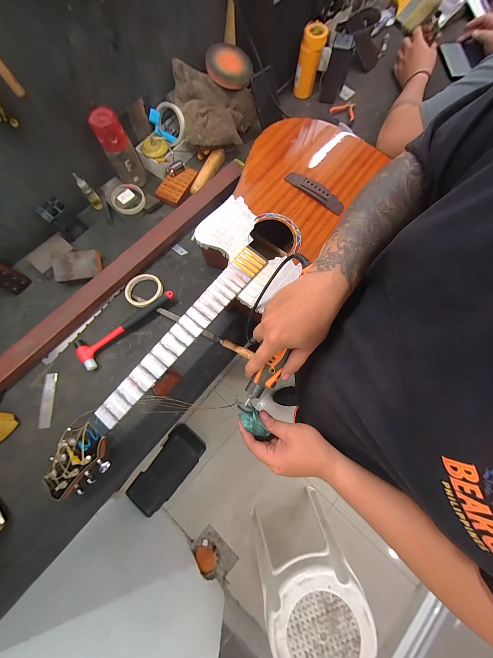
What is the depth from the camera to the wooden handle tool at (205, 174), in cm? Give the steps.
Edges: (221, 148), (193, 194)
Actual size across the line of sight ≈ 15.4 cm
Size in pixels = sqrt((221 - 193)^2 + (194 - 148)^2) = 54 px
Focal length ≈ 220 px
Distance = focal length * actual size / size in pixels = 220 * 15.4 / 54 = 62.7 cm
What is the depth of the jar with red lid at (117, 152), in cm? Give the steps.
Edges: (95, 107), (141, 188)
Actual size across the line of sight ≈ 23.7 cm
Size in pixels = sqrt((141 - 95)^2 + (188 - 107)^2) = 93 px
Distance = focal length * actual size / size in pixels = 220 * 23.7 / 93 = 56.1 cm
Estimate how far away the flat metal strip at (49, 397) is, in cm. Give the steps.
Edges: (51, 373), (43, 429)
Actual size across the line of sight ≈ 12.9 cm
Size in pixels = sqrt((51 - 43)^2 + (429 - 373)^2) = 57 px
Distance = focal length * actual size / size in pixels = 220 * 12.9 / 57 = 49.8 cm
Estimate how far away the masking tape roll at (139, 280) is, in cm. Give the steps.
Edges: (124, 290), (163, 290)
Actual size across the line of sight ≈ 9.9 cm
Size in pixels = 163 - 124 = 39 px
Distance = focal length * actual size / size in pixels = 220 * 9.9 / 39 = 55.8 cm
